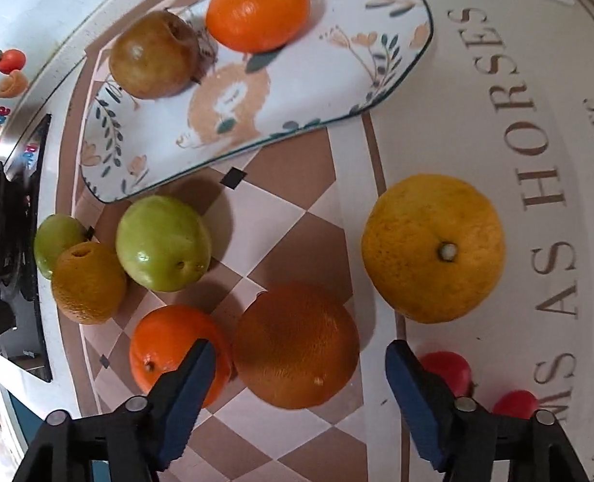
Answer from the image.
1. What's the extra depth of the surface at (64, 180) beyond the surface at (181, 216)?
11.9 cm
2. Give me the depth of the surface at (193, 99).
18.4 cm
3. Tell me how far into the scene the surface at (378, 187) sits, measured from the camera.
14.4 cm
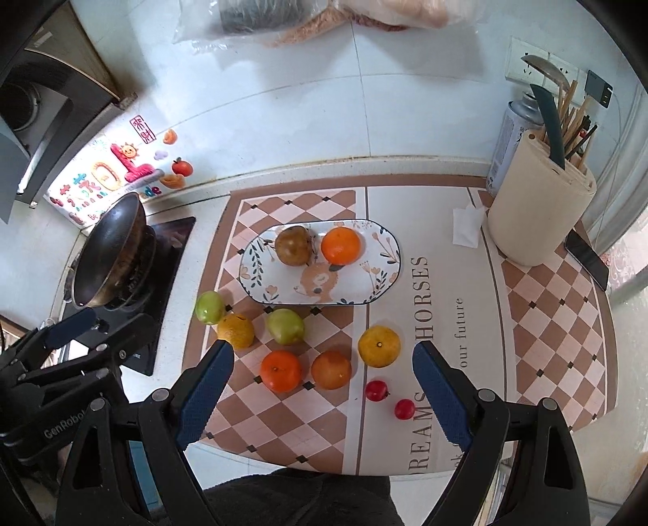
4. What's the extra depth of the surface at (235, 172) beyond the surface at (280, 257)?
12.5 cm
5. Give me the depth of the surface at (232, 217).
53.7 cm
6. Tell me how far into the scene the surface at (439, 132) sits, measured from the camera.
39.0 cm
